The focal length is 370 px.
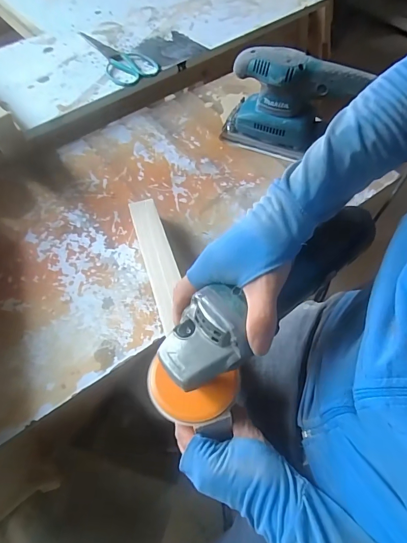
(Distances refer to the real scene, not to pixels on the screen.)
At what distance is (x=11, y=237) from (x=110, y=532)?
0.830 m

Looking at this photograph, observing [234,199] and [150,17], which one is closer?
[234,199]

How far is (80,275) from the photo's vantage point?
1.800ft

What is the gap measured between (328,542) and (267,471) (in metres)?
0.070

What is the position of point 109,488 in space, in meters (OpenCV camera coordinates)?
(-0.262, 0.602, 1.019)

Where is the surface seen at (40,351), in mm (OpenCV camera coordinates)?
(-215, 105, 483)

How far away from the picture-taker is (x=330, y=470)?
347mm

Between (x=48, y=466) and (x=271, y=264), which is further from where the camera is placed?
(x=48, y=466)

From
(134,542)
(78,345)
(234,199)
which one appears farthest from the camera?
(134,542)

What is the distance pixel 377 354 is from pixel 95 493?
101.5cm

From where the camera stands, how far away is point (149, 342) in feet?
1.608

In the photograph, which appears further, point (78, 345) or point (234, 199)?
point (234, 199)

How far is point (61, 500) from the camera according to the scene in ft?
3.289

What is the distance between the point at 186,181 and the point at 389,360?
1.562 feet

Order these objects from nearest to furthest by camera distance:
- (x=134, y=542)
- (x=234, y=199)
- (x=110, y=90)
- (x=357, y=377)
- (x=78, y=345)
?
(x=357, y=377)
(x=78, y=345)
(x=234, y=199)
(x=110, y=90)
(x=134, y=542)

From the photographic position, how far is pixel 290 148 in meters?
0.663

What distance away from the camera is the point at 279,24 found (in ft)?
2.952

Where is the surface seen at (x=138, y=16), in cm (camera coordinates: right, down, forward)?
(-16.0, -62.2, 89.7)

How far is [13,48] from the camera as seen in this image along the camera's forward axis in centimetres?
81.6

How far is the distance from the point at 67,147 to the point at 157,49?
0.322 metres

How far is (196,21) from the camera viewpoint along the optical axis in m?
0.868

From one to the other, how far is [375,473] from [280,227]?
0.724 feet

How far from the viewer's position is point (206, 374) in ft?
1.056
